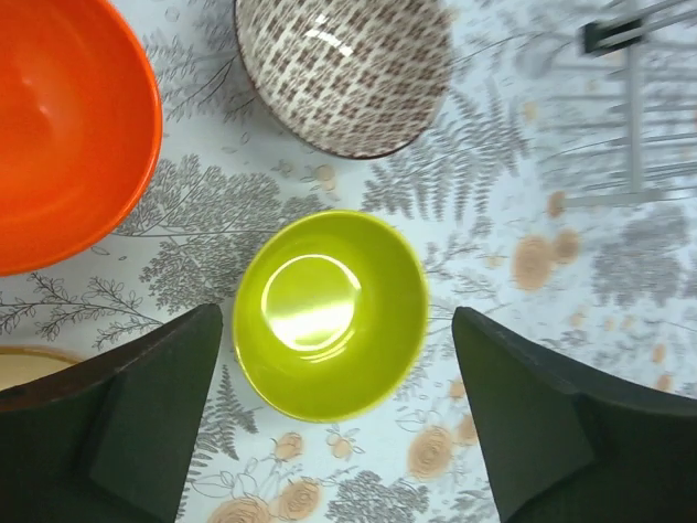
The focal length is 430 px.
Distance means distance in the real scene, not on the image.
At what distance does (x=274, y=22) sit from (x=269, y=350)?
7.22 inches

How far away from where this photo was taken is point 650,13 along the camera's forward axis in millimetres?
275

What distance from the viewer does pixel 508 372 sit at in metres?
0.103

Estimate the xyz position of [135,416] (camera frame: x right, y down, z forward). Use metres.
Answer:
(-0.044, 0.032, 0.088)

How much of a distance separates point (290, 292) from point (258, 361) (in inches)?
1.86

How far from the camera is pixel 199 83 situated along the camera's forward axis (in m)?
0.236

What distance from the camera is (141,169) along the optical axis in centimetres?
15.6

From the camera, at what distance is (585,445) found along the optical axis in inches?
2.80

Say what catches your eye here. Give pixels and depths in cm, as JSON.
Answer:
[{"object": "red-orange bowl", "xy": [56, 128], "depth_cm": 16.9}, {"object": "white patterned bowl", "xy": [343, 71], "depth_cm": 26.1}, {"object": "lime green bowl", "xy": [329, 313], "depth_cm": 27.7}]

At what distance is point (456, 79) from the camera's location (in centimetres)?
31.0

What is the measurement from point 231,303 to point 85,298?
0.247ft

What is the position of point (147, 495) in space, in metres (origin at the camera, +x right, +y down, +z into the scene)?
(-0.045, 0.052, 0.094)

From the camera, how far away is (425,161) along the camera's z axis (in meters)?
0.304

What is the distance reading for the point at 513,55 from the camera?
332mm

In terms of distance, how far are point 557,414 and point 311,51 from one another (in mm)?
237

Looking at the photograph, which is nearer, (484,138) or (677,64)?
(484,138)

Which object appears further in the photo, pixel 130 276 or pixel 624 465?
pixel 130 276

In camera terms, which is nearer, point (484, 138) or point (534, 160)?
point (484, 138)
